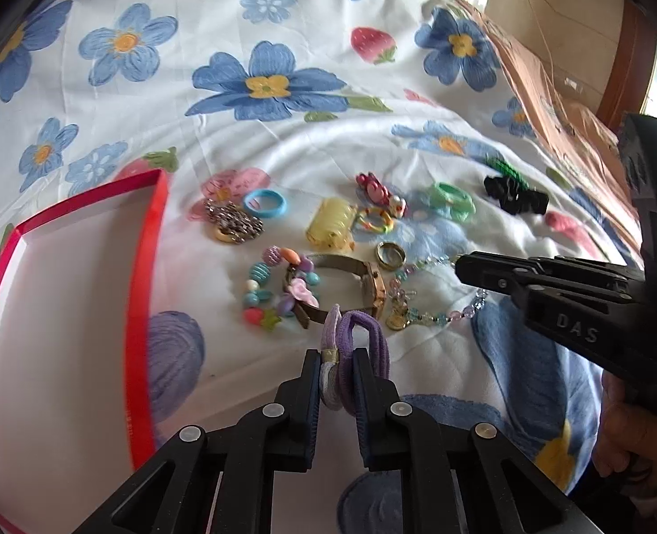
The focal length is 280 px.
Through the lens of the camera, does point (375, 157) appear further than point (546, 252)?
Yes

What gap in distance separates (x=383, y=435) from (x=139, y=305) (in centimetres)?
13.8

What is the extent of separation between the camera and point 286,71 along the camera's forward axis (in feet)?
1.423

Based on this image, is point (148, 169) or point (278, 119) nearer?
point (148, 169)

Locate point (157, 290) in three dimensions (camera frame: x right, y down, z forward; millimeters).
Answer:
(-113, 14, 157)

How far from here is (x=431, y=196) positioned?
239mm

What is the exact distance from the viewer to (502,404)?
11.2cm

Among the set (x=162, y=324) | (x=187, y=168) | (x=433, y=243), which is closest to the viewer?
(x=162, y=324)

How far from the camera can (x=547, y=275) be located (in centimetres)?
13.2

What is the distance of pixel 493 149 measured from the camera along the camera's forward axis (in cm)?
35.1

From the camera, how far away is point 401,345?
14.4cm

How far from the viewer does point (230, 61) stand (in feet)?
1.225

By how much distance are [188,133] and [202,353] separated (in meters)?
0.307

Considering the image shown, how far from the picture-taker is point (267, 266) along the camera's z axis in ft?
0.569

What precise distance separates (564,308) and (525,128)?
0.671 metres

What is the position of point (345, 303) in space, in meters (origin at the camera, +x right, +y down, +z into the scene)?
(0.010, 0.022, 0.166)

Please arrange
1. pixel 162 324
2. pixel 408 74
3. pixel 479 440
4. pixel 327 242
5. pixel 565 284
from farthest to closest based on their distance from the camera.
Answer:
pixel 408 74 > pixel 327 242 > pixel 162 324 > pixel 565 284 > pixel 479 440

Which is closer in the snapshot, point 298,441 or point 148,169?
point 298,441

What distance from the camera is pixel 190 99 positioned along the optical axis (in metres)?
0.362

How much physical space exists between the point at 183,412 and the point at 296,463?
84mm

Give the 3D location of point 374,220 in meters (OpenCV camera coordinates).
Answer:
(0.037, -0.037, 0.219)

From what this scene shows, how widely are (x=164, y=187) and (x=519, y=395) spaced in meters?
0.297

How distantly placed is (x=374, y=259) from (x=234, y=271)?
0.321ft
